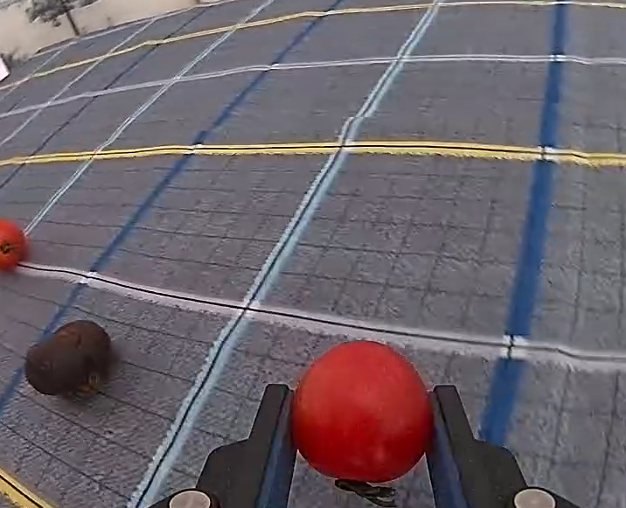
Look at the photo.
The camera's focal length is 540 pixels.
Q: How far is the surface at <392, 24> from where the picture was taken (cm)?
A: roughly 39.9 cm
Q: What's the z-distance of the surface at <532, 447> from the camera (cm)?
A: roughly 14.0 cm
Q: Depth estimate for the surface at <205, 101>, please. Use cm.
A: roughly 38.6 cm
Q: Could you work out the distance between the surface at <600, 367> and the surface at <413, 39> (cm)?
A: roughly 29.0 cm
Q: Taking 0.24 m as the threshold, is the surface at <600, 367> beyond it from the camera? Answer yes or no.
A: no
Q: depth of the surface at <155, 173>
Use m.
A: roughly 0.328 m
